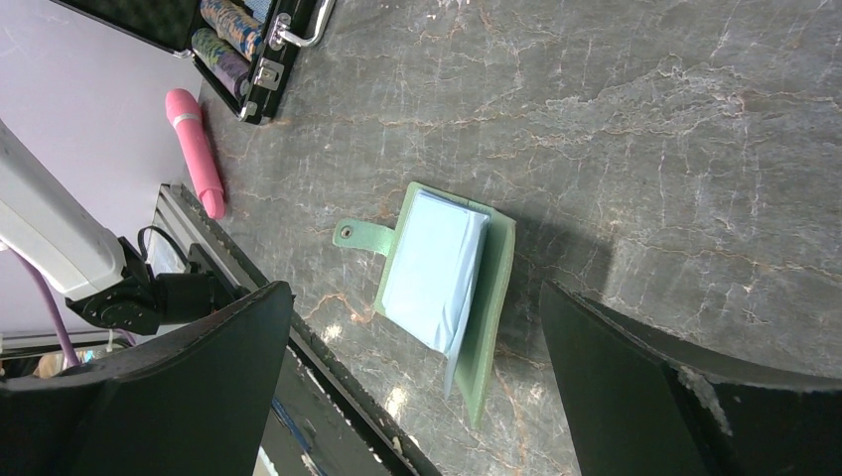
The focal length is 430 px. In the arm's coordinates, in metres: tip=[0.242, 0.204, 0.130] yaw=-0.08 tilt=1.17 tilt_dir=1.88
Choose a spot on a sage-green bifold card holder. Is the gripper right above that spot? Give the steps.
Sage-green bifold card holder: pixel (499, 297)
Where the gripper would land: (507, 290)
Offset right in the image ~ -0.005 m
Offset up in the image ~ -0.003 m
Image right, in the arm's axes = (cos(yaw), sin(yaw)) = (cos(-0.08), sin(-0.08)) = (0.997, -0.080)
Image up, in the arm's axes = (-sin(yaw), cos(yaw)) = (0.080, 0.997)
Move = offset right * image right + offset up * image up = -0.005 * (0.997, -0.080) + (-0.003) * (0.080, 0.997) = (-0.005, -0.003) m
Target = tip + move = (0.242, 0.204) + (-0.005, -0.003) = (0.237, 0.201) m
Length of the move = sqrt((-0.005)**2 + (-0.003)**2) = 0.006 m
Lined up (within 0.02 m)? 0.006 < 0.02, so yes
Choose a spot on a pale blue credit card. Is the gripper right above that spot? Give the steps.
Pale blue credit card: pixel (437, 263)
Where the gripper would land: (507, 290)
Offset right in the image ~ -0.082 m
Offset up in the image ~ 0.021 m
Image right, in the arm's axes = (cos(yaw), sin(yaw)) = (cos(-0.08), sin(-0.08)) = (0.997, -0.080)
Image up, in the arm's axes = (-sin(yaw), cos(yaw)) = (0.080, 0.997)
Move = offset right * image right + offset up * image up = -0.082 * (0.997, -0.080) + 0.021 * (0.080, 0.997) = (-0.080, 0.027) m
Target = tip + move = (0.242, 0.204) + (-0.080, 0.027) = (0.162, 0.231) m
Length of the move = sqrt((-0.080)**2 + 0.027**2) = 0.084 m
Lined up (within 0.02 m)? 0.084 >= 0.02, so no
